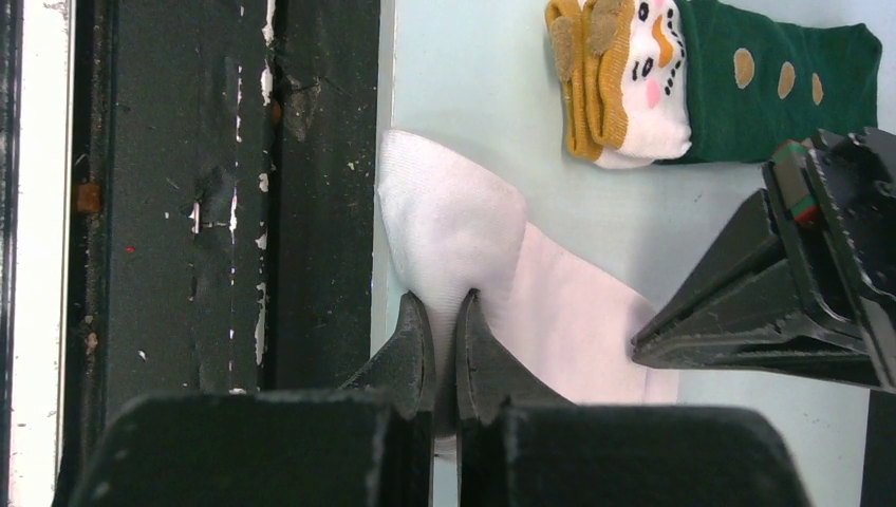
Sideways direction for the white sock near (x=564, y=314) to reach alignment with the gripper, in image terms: left.
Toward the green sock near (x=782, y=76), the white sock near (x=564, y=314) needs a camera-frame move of 13.1 cm to the right, 12.0 cm up and 5.4 cm forward.
